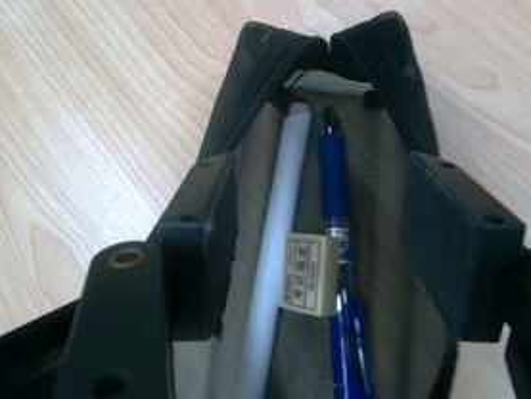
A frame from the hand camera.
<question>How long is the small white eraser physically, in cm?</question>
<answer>Somewhere around 3.3 cm.</answer>
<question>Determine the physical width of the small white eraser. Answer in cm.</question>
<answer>About 2.3 cm.</answer>
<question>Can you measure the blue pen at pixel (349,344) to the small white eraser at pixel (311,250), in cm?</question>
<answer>Around 4.2 cm, point to point.</answer>
